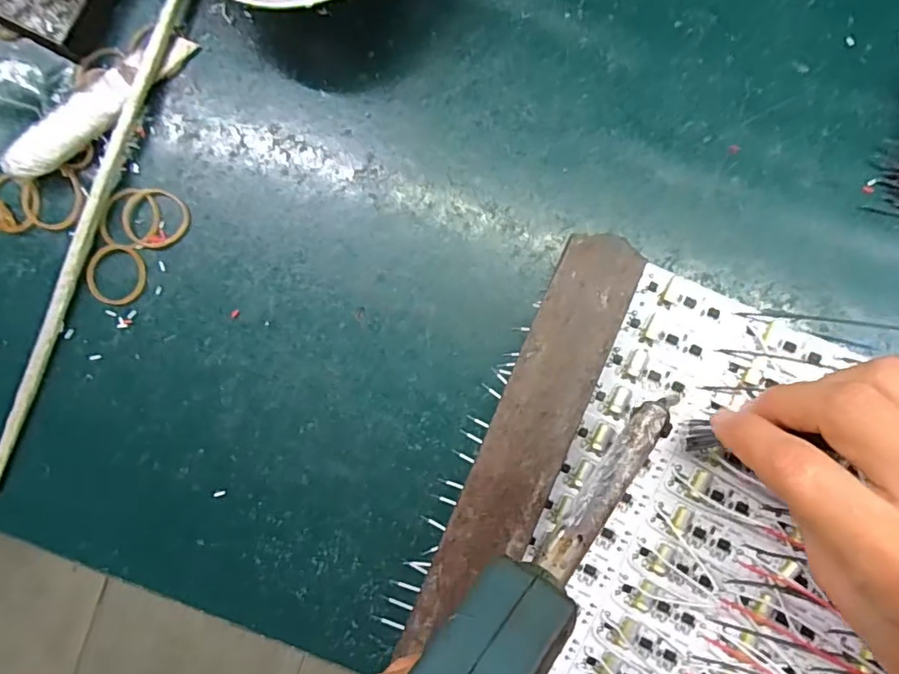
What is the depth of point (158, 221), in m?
0.26
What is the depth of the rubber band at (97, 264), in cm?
26.6
